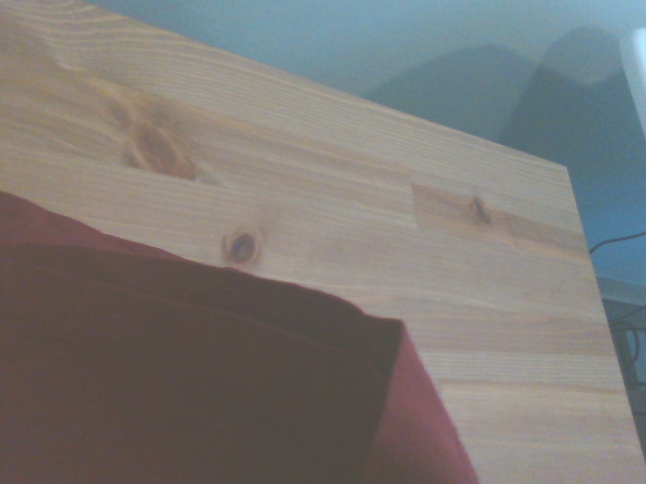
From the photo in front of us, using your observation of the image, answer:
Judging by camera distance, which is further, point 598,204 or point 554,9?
point 598,204

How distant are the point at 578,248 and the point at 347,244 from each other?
9.05 inches

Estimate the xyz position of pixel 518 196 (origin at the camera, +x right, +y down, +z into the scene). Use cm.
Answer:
(14.3, -3.3, 49.4)

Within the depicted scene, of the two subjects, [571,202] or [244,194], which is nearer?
[244,194]

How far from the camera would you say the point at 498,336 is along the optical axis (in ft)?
1.378

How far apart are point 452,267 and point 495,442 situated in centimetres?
10.6

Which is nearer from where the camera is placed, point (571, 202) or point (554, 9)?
point (571, 202)

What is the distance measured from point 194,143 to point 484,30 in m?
0.604

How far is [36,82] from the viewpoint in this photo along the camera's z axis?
298 millimetres

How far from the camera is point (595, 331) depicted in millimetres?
484

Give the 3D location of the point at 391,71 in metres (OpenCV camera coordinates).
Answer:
(0.090, -0.225, 0.884)

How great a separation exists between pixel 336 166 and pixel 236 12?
444 mm

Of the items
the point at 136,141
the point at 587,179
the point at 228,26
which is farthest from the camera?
the point at 587,179

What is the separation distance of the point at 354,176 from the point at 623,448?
0.844 feet

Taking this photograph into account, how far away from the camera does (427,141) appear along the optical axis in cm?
45.4

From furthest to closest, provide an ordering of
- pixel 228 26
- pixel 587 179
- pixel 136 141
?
pixel 587 179
pixel 228 26
pixel 136 141

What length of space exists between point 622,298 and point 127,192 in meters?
1.660

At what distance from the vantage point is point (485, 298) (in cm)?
42.7

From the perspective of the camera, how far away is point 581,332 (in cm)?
47.4

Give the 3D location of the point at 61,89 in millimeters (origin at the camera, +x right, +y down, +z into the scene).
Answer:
(-118, -69, 304)

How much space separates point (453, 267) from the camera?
1.380 feet

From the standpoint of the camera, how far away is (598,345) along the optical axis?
18.93 inches

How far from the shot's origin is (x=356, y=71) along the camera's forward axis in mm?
876
